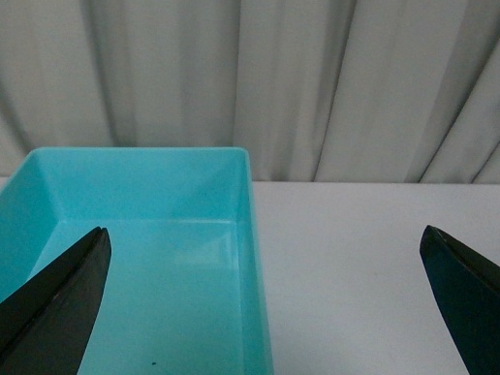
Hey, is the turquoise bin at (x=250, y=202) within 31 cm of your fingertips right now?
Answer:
yep
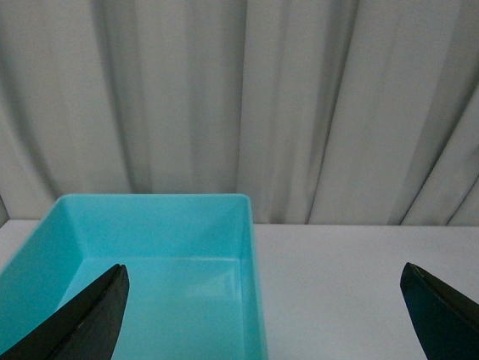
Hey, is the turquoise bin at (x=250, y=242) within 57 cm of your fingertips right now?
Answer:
yep
